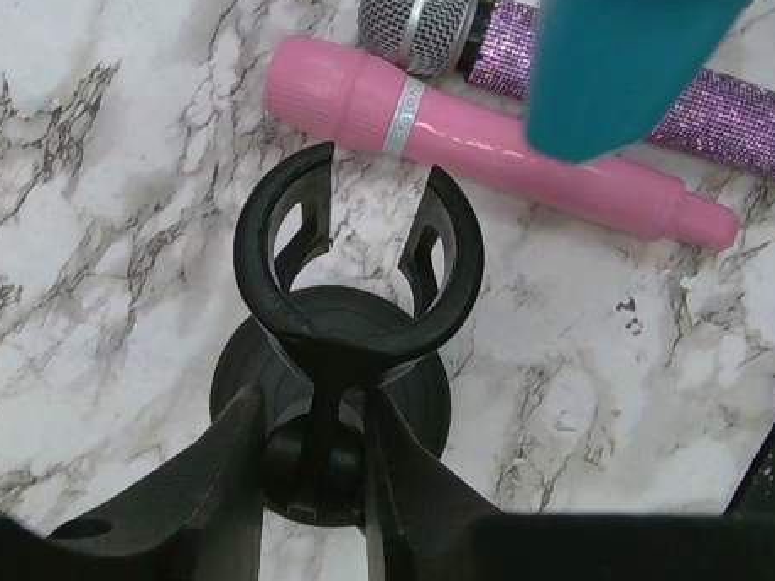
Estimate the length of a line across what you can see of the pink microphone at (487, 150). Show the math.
Real span ≈ 23.3 cm
Endpoints: (270, 68), (731, 243)
Apparent span = √((731 − 270)² + (243 − 68)²) = 493 px
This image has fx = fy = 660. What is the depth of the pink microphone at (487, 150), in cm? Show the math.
Distance = focal length × real span / apparent span = 660 × 23.3 / 493 = 31.2 cm
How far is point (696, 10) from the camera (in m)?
0.067
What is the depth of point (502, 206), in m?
0.334
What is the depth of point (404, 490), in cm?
8.8
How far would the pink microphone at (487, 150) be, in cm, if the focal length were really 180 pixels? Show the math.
Distance = focal length × real span / apparent span = 180 × 23.3 / 493 = 8.5 cm
